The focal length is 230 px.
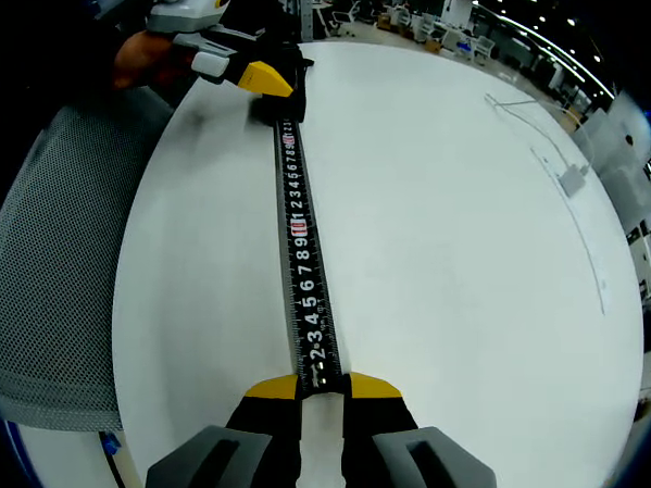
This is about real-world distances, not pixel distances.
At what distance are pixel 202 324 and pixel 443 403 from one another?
167mm

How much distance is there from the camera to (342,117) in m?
0.216

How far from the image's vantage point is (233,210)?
167 millimetres

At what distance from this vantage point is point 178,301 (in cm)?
13.5

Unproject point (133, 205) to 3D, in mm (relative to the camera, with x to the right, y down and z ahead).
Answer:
(-198, -44, 174)

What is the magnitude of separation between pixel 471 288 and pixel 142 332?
245mm

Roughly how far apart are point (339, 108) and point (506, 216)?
0.677ft

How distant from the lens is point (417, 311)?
5.29 inches

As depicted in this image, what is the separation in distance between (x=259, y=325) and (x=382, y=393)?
0.273 feet

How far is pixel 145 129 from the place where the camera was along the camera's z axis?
0.758 feet

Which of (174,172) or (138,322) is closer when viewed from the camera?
(138,322)

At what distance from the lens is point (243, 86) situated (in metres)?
0.170

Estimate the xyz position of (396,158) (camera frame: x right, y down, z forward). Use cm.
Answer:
(6.3, -7.8, 19.1)

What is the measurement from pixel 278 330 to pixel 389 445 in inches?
3.78

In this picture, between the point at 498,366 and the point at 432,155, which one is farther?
the point at 432,155

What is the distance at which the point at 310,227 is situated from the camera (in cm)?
14.9

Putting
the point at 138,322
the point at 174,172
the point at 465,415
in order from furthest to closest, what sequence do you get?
the point at 174,172 > the point at 138,322 > the point at 465,415

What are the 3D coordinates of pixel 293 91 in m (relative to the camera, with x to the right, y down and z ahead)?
(-0.032, -0.158, 0.199)

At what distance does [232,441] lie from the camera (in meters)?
0.044

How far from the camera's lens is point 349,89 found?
245 mm

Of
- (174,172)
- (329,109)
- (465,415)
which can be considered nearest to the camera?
(465,415)

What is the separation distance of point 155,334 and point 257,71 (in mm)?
233

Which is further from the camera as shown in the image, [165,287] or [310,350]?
[165,287]
